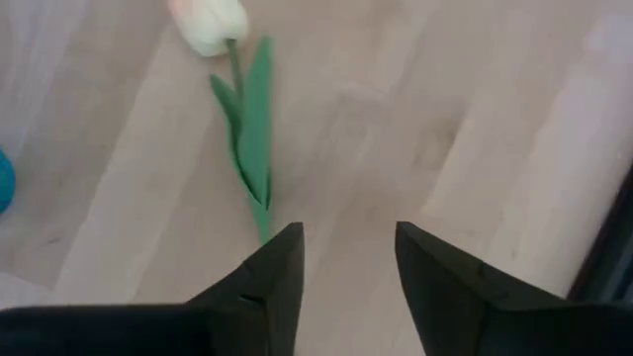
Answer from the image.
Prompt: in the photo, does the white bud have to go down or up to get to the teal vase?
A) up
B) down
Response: B) down

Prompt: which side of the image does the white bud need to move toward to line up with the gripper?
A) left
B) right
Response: B) right

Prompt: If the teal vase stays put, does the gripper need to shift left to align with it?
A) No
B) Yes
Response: B) Yes

